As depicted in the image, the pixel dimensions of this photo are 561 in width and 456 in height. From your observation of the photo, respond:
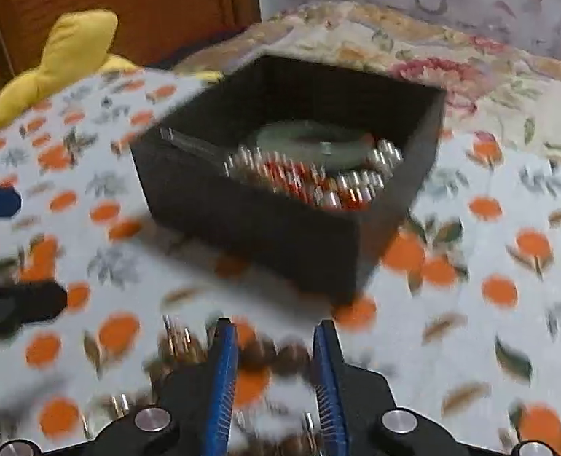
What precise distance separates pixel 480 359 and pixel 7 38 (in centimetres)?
91.9

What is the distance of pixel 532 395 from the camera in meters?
0.159

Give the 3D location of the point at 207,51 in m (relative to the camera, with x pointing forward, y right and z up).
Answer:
(1.085, -0.188, 0.455)

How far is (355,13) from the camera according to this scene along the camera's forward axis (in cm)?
125.4

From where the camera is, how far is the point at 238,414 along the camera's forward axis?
0.556 feet

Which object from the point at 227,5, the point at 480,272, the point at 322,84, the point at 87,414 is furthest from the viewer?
the point at 227,5

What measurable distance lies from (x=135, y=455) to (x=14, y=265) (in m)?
0.226

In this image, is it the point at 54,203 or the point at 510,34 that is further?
the point at 510,34

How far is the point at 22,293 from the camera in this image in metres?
0.141

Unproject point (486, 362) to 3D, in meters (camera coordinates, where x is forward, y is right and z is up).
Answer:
(0.174, 0.089, -0.058)

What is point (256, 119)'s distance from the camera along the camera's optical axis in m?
0.303

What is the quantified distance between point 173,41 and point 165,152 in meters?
1.052

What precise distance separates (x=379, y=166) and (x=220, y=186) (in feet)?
0.315

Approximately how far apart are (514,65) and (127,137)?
1094 mm

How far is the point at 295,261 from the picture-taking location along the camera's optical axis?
0.664ft

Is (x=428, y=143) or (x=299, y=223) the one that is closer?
(x=299, y=223)

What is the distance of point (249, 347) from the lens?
192 mm

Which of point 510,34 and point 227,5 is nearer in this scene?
point 227,5

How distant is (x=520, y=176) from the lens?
264mm

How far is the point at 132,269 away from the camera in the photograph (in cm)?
23.2

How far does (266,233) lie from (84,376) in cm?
10.8

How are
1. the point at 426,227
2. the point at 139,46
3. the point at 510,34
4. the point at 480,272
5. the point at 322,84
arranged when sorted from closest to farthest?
the point at 480,272, the point at 426,227, the point at 322,84, the point at 139,46, the point at 510,34

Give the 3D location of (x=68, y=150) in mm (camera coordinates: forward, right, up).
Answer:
(334, -173, 63)
